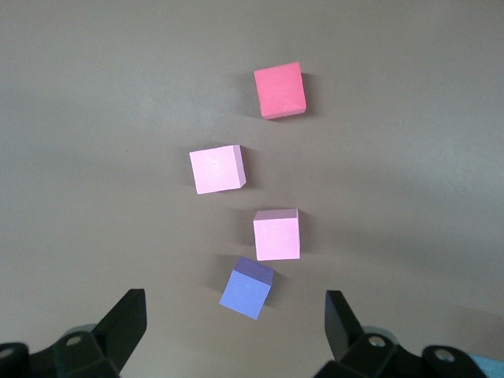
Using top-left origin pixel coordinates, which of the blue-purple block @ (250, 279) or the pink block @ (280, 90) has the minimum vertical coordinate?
the pink block
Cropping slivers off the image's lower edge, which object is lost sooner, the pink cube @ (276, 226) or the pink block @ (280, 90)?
the pink cube
